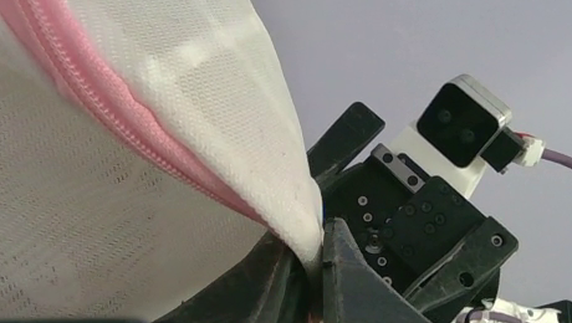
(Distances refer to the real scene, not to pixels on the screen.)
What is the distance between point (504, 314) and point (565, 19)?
1.440ft

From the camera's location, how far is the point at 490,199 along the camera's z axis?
789 millimetres

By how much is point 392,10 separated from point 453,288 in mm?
580

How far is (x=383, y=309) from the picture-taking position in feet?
0.265

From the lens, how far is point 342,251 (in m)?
0.112

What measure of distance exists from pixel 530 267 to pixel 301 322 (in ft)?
2.614

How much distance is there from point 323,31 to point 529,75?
301 millimetres

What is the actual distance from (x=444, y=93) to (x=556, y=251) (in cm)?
59.5

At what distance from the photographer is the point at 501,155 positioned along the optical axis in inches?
11.96

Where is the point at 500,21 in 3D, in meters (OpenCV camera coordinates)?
(0.296, -0.193, 0.719)

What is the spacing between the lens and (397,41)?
2.528 ft

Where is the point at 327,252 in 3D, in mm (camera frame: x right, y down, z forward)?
(9, 20, 115)

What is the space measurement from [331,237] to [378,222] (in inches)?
7.36

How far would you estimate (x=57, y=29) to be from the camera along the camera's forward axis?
0.099 meters

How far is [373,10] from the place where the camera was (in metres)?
0.771

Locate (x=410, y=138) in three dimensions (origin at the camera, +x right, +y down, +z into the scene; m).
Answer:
(0.077, -0.014, 0.326)

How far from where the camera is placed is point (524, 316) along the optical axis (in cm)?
48.3

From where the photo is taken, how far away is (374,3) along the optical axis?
30.24 inches
